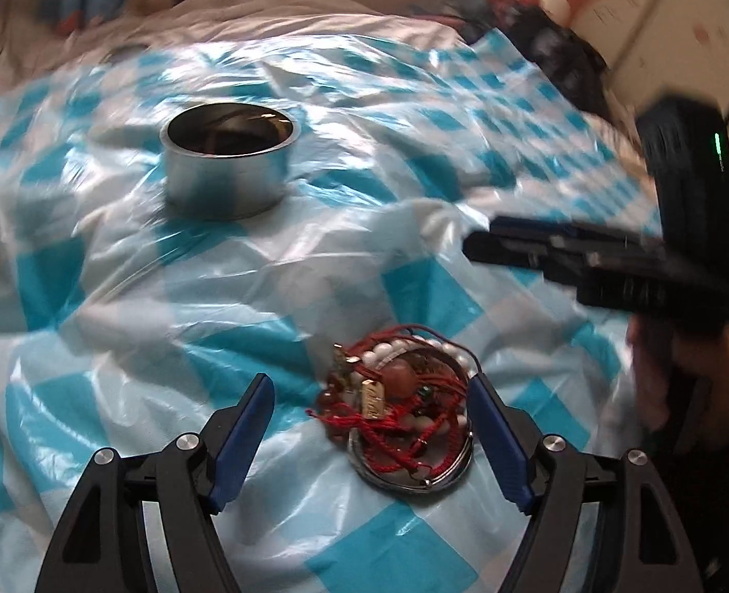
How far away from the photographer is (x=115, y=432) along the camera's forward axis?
0.093 meters

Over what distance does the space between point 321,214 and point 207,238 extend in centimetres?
7.2

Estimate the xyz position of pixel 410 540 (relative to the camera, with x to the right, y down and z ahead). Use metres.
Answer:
(0.019, 0.102, 0.103)

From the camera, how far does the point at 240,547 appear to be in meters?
0.082

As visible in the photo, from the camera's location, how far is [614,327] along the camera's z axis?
0.231m

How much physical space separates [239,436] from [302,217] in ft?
0.474

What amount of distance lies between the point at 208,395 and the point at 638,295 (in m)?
0.179

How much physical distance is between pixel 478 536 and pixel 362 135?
0.305m

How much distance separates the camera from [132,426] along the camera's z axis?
0.324 ft

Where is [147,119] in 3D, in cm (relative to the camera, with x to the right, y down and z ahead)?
(-20.1, -16.3, 20.7)

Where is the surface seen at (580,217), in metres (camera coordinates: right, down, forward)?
(0.267, -0.097, 0.319)

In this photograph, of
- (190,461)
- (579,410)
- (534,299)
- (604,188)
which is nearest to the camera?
(190,461)

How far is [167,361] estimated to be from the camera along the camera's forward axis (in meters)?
0.121

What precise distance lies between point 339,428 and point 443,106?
45.6 cm

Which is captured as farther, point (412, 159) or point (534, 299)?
point (412, 159)

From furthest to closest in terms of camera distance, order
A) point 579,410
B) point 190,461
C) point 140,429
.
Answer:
point 579,410
point 140,429
point 190,461

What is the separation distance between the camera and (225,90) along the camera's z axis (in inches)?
11.32

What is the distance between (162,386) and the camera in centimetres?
11.7

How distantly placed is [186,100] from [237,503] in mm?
350

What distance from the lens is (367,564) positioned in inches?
3.48

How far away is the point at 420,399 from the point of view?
13.5 centimetres

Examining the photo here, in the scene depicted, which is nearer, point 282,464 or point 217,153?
point 282,464

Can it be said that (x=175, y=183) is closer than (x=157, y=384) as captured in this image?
No
